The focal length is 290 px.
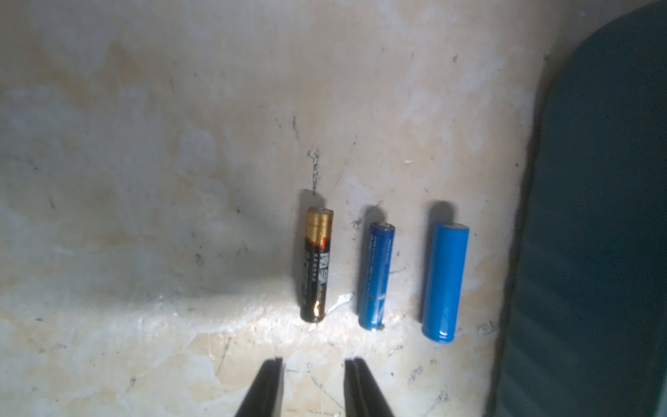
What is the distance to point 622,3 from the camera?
13.4cm

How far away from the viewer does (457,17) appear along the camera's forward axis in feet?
0.388

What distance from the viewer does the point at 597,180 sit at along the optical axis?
0.345 ft

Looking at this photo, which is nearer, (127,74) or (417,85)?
(127,74)

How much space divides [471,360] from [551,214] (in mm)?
78

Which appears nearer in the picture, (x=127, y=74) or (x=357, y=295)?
(x=127, y=74)

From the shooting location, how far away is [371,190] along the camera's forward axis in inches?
4.84

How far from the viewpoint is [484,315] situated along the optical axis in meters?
0.148

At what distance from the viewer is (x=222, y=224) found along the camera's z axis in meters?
0.111

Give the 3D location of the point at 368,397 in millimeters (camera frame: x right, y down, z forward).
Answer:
(9, 45, 76)

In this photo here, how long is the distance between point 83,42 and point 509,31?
0.519 ft

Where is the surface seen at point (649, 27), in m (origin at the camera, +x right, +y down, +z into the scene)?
(0.100, -0.054, 0.096)

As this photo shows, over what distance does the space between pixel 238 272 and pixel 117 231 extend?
0.045m

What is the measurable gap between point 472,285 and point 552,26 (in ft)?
0.365

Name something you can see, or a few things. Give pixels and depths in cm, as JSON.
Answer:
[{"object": "lighter blue battery", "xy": [445, 281], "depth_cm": 12.6}, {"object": "dark blue battery", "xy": [376, 277], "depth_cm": 12.1}, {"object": "box wall", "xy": [617, 216], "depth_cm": 9.7}, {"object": "black-and-gold battery", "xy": [317, 266], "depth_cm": 11.4}]

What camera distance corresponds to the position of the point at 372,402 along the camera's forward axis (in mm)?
74

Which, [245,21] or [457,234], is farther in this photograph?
[457,234]

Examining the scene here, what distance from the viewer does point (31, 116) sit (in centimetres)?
9.1
